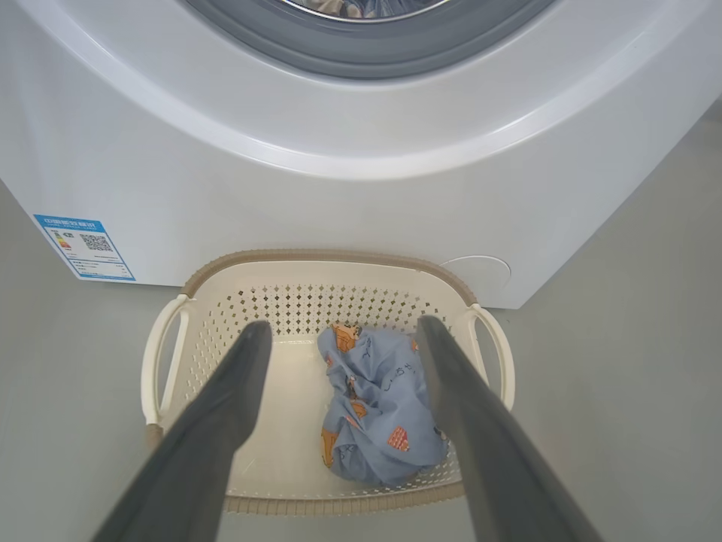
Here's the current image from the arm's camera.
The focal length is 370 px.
Operator: Can you tell if the blue label sticker seen at (84,247) is closer to the camera than the surface at (583,306)?
Robot: yes
Operator: What distance separates the surface at (682,394) from the camera (meters)? Number only.
Robot: 0.508
Operator: How far back from the lens is the garment seen at (377,407) (meters)? Number only.
Robot: 0.360
Operator: How far does the garment seen at (377,407) sit from the blue label sticker seen at (84,247) (meters)? Number only.
Robot: 0.342
Operator: From where the camera is, is the surface at (189,220) the more distant one compared to the surface at (617,127)?
Robot: yes
